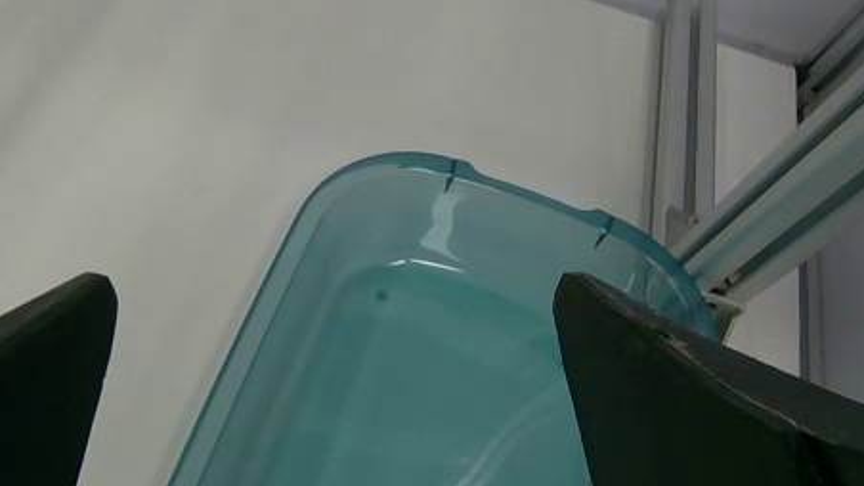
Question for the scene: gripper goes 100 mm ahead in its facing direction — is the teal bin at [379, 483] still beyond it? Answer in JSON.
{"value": false}
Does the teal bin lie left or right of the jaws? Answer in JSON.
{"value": "right"}
